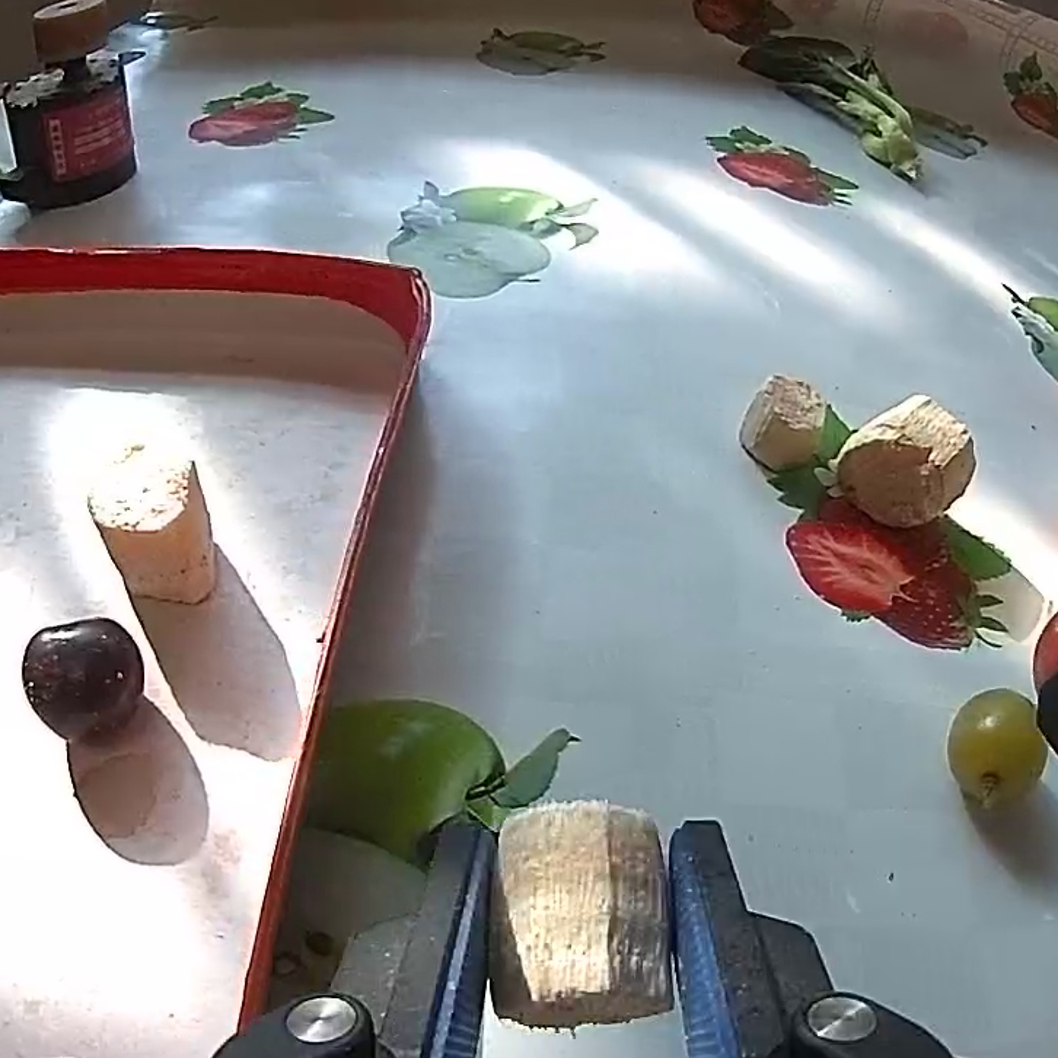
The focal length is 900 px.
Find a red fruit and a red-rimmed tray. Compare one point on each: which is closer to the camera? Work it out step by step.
Red fruit: pixel (853, 564), depth ≈ 24.8 cm
Red-rimmed tray: pixel (10, 899), depth ≈ 15.4 cm
Compare the depths: 15.4 < 24.8
Closer to the camera: red-rimmed tray
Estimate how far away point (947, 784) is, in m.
0.206
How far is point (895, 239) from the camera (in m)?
0.382
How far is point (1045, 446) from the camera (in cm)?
30.0
